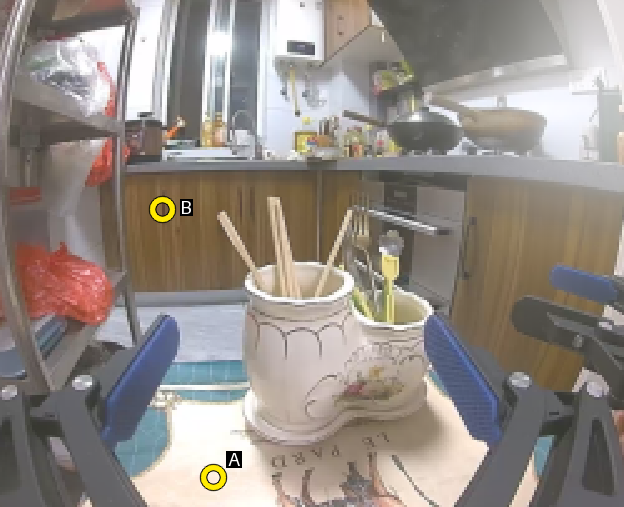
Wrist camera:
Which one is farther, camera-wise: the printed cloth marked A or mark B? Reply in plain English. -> Mark B.
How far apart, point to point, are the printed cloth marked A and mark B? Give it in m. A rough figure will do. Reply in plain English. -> Looks like 1.5 m.
